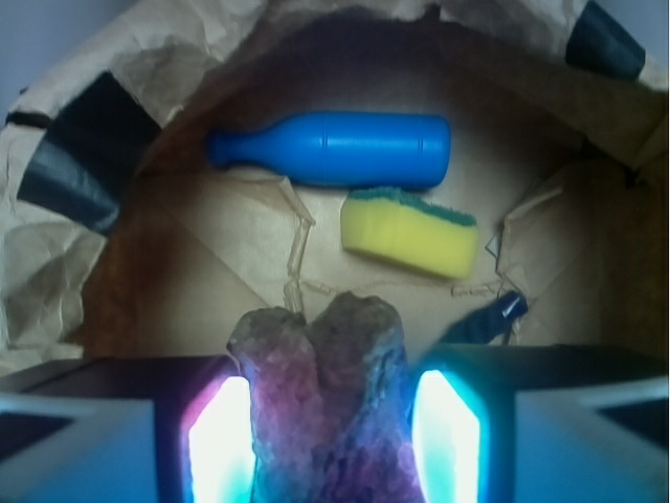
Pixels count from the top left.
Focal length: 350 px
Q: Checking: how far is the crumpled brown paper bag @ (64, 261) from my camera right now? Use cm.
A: 9.0
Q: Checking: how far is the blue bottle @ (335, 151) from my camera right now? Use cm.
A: 15.7
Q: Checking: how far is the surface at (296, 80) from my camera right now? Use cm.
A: 15.7
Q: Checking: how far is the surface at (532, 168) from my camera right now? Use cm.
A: 17.5
